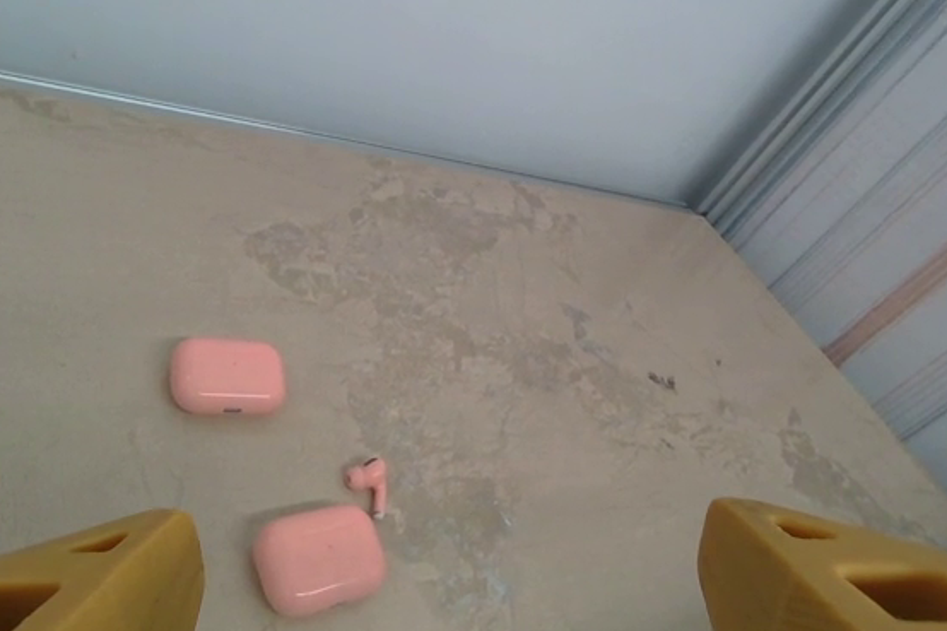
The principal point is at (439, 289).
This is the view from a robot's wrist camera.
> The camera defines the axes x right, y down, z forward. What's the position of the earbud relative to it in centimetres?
[-3.8, 9.9, 35.7]
